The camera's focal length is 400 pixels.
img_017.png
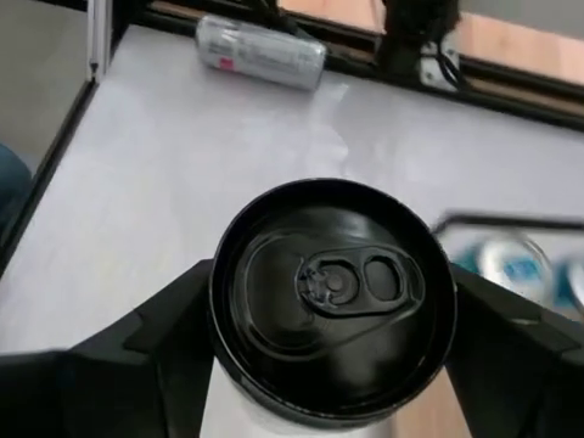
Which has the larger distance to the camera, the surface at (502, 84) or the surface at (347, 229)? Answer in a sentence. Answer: I think the surface at (502, 84).
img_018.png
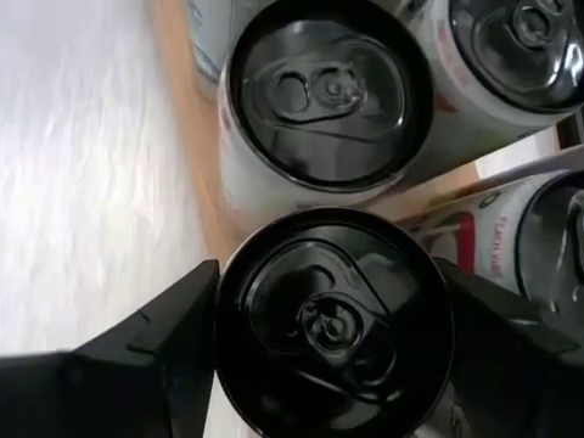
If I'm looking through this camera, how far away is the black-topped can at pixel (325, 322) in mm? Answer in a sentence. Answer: It's roughly 86mm from the lens.
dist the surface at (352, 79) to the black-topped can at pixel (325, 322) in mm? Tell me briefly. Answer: Roughly 63mm.
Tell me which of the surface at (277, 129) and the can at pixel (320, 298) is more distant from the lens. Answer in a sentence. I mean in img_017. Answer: The more distant is the surface at (277, 129).
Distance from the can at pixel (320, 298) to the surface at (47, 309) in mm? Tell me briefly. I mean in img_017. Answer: Roughly 374mm in a straight line.
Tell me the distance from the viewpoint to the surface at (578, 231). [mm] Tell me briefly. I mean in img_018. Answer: Roughly 111mm from the viewpoint.
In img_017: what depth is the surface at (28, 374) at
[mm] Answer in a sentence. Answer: I'd say 35mm.
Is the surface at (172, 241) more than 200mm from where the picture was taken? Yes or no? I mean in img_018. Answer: yes
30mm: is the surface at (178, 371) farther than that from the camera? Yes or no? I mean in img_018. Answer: yes
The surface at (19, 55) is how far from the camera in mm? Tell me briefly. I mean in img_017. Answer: Maybe 1381mm.
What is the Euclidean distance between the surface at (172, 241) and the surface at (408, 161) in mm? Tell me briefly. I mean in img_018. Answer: 210mm
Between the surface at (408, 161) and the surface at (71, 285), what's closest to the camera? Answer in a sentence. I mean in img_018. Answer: The surface at (408, 161) is in front.
